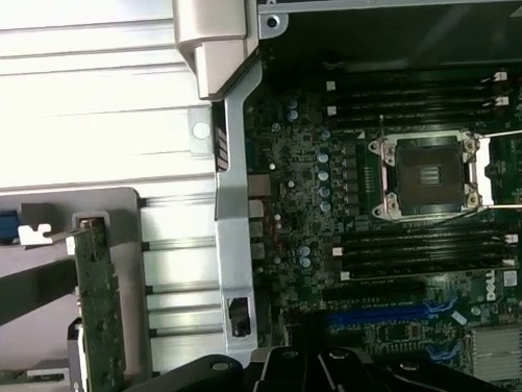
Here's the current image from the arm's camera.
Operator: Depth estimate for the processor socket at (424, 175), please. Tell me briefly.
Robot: 13.5 in, roughly.
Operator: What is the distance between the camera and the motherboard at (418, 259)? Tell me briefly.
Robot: 13.5 in.
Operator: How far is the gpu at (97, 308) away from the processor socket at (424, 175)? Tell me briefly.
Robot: Approximately 11.1 in.
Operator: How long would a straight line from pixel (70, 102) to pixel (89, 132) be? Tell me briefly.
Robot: Around 1.3 in.
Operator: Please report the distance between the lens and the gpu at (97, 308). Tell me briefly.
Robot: The camera is 12.2 in from the gpu at (97, 308).
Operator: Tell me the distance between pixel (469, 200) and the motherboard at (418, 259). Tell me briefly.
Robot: Approximately 2.6 in.
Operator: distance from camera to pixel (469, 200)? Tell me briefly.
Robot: 13.4 in from the camera.
